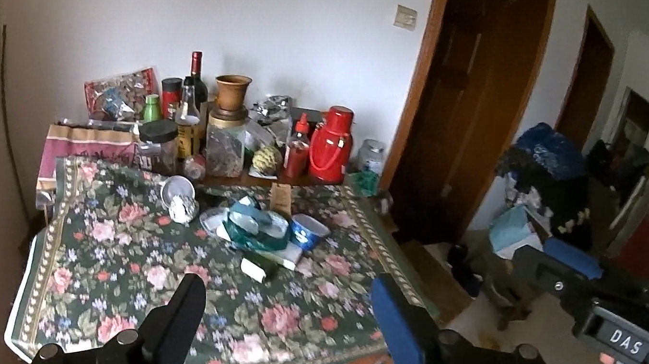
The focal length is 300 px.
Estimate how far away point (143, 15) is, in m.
0.66
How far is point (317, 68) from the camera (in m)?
0.91
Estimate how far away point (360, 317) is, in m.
0.45
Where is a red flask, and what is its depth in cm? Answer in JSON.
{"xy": [331, 137], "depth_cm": 69.2}
